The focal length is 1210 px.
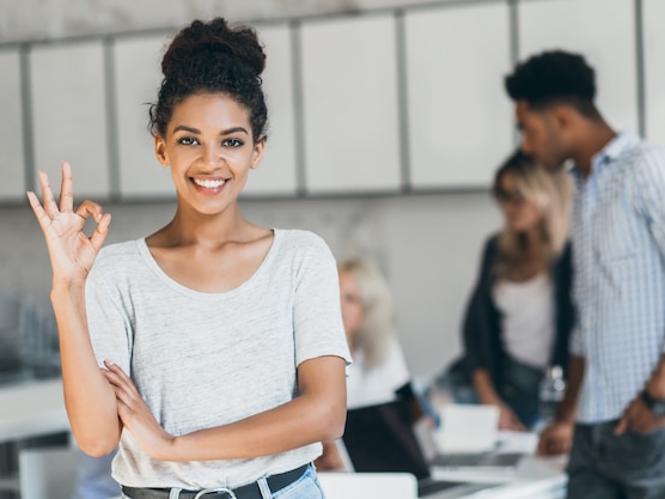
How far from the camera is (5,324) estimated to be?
5.87m

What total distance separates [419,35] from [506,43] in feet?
1.31

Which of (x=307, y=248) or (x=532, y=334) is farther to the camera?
(x=532, y=334)

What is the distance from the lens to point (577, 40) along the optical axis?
16.2 ft

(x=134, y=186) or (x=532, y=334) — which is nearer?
(x=532, y=334)

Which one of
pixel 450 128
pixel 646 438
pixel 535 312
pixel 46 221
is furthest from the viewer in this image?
pixel 450 128

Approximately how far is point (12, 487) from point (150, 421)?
3219 millimetres

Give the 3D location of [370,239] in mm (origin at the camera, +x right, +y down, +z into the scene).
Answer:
(180, -46, 5773)

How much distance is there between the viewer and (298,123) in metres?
5.53

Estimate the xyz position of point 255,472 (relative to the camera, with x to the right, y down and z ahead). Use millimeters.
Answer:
(-92, 266, 1449)

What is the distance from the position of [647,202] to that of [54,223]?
4.62 feet

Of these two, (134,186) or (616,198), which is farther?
(134,186)

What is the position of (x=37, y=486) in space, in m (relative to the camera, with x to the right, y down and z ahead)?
(-0.74, 0.60, 3.05)

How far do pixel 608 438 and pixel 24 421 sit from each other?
161 centimetres

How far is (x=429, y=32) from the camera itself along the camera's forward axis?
5.26m

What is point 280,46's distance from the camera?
557 cm

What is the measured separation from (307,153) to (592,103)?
2936mm

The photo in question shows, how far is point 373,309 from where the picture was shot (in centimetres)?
368

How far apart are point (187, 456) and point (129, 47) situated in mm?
4751

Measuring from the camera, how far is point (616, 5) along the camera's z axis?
4.87 meters

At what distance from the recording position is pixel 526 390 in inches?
160

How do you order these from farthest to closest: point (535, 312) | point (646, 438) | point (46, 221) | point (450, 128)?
point (450, 128), point (535, 312), point (646, 438), point (46, 221)

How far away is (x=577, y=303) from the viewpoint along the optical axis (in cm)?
270
